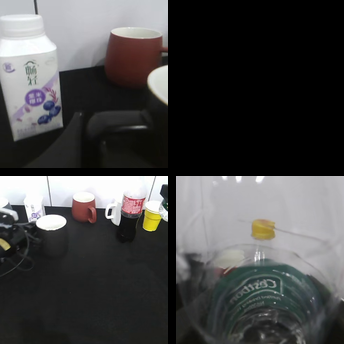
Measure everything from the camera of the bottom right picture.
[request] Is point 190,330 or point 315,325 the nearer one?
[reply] point 190,330
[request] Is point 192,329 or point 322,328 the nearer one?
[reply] point 192,329
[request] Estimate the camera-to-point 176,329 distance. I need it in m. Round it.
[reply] 0.07m
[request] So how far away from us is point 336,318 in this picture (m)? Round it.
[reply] 0.07m
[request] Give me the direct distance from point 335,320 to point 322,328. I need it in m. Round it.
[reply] 0.02m
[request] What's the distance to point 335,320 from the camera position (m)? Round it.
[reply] 0.07m
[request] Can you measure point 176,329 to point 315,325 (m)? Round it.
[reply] 0.07m
